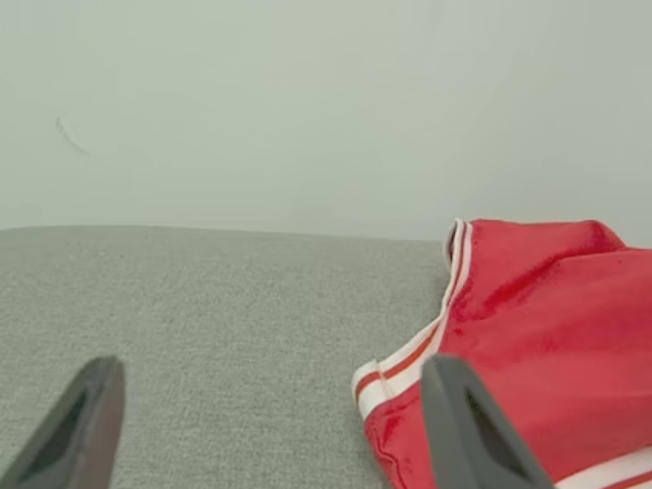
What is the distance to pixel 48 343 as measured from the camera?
13.16 inches

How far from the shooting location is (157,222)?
659 millimetres

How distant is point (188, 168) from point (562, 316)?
1.291ft

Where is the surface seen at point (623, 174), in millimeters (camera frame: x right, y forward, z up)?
(240, 639, 56)

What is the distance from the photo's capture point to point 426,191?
0.644 m

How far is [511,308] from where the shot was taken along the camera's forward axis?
35.1 centimetres

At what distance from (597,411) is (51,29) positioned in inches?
20.67

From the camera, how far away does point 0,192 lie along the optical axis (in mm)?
653

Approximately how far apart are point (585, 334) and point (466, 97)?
0.335m

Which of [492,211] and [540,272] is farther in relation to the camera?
[492,211]

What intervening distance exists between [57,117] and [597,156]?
0.445m

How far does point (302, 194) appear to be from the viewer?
2.122 feet

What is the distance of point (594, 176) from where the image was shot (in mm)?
639

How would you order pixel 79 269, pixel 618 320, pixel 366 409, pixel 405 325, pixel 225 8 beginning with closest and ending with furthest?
pixel 366 409
pixel 618 320
pixel 405 325
pixel 79 269
pixel 225 8

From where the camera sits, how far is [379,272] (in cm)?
41.6

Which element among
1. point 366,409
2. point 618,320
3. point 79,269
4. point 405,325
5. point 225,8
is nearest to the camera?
point 366,409

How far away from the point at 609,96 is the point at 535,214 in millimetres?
108

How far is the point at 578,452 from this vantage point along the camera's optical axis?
246 mm

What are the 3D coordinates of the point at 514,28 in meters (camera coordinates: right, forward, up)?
(0.141, 0.597, 0.164)

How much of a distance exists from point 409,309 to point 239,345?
0.294 feet

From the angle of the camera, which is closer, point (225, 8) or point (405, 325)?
point (405, 325)

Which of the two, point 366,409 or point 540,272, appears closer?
point 366,409

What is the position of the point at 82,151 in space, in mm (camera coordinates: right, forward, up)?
(-210, 638, 81)
